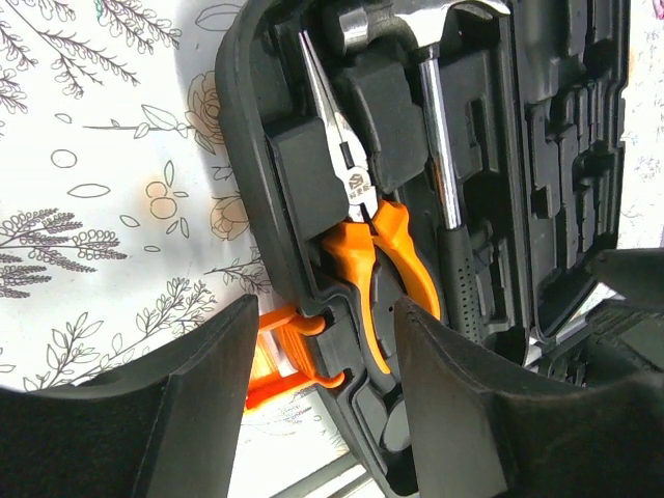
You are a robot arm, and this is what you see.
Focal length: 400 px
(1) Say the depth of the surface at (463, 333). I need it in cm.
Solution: 22.2 cm
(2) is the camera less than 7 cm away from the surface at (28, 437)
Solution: Yes
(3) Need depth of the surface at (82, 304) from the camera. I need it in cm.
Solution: 13.0 cm
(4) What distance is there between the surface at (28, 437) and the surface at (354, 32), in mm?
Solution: 150 mm
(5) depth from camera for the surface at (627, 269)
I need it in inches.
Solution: 7.5 in
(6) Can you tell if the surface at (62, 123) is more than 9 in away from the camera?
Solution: No
